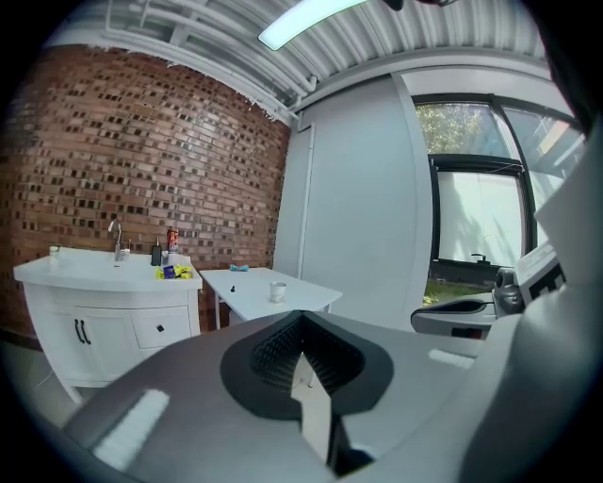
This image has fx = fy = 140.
depth excess of the point at (332, 215) over the cup seen at (277, 291): 55 centimetres.
depth excess of the point at (368, 142) over the point at (405, 304): 21 centimetres.
depth excess of the point at (314, 172) over the point at (382, 269): 43 centimetres.
depth excess of the point at (223, 194) over the point at (383, 256): 24 centimetres.
